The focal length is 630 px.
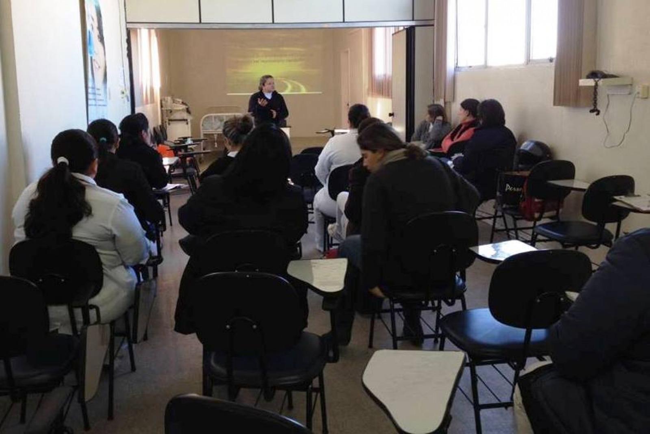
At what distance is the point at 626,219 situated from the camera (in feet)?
14.2

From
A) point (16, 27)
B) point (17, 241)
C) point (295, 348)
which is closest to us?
point (295, 348)

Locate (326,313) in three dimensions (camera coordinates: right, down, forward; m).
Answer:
(0.01, 0.61, 3.99)

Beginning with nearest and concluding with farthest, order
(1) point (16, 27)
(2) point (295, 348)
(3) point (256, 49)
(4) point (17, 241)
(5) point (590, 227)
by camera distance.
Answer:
(2) point (295, 348) < (4) point (17, 241) < (1) point (16, 27) < (5) point (590, 227) < (3) point (256, 49)

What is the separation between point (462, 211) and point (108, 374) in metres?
1.90

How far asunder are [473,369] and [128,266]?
1.62 m

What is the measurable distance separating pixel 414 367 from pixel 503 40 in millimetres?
5518

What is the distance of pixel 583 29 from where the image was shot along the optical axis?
15.3ft

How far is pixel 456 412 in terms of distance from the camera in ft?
8.89

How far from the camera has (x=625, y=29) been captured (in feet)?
14.1

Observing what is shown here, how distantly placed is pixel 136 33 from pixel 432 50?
417 cm

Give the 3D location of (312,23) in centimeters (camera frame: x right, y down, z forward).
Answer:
(-16, -246, 806)

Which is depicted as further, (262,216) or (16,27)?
(16,27)

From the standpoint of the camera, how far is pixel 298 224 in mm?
2777

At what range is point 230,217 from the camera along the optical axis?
2725 millimetres

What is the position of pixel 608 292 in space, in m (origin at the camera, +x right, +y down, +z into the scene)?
(0.64, 0.17, 1.43)

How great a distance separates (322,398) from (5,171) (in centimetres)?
218

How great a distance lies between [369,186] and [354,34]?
10650 millimetres

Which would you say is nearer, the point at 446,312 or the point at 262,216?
the point at 262,216

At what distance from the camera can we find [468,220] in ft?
9.25

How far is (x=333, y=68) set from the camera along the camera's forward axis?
46.9 ft

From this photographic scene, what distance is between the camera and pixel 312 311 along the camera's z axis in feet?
13.2

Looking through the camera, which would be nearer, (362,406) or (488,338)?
(488,338)
